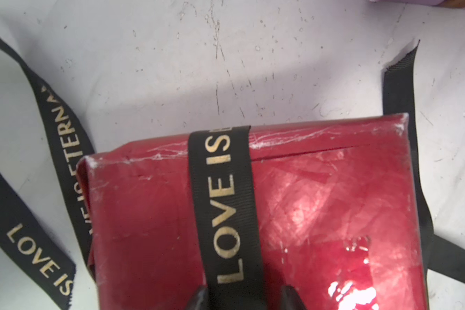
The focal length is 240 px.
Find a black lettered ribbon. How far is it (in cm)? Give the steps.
Pixel: (220, 165)
Edges: (202, 258), (261, 252)
Apparent span = √((261 − 202)² + (258 − 252)²) = 59 px
Physical span ≈ 2.3 cm
Depth = focal length × physical span ÷ apparent span = 240 × 2.3 ÷ 59 = 9.4 cm
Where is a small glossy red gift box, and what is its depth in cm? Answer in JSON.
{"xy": [336, 211], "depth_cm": 9.3}
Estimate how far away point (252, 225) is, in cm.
9.1
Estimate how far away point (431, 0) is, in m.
0.168
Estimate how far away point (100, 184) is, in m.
0.089
